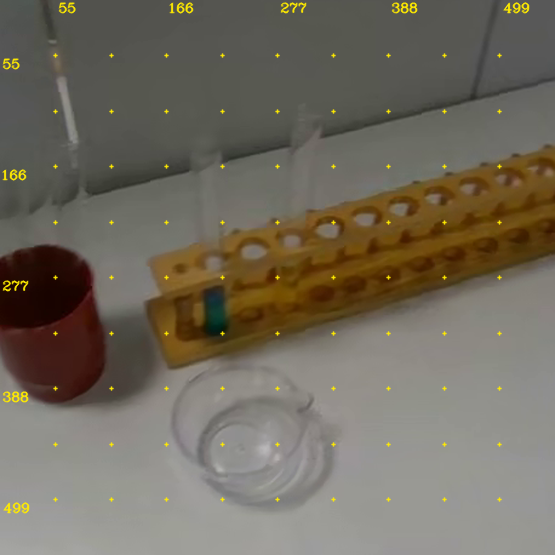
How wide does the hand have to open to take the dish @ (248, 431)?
9.6 centimetres
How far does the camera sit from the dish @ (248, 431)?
54.4 centimetres
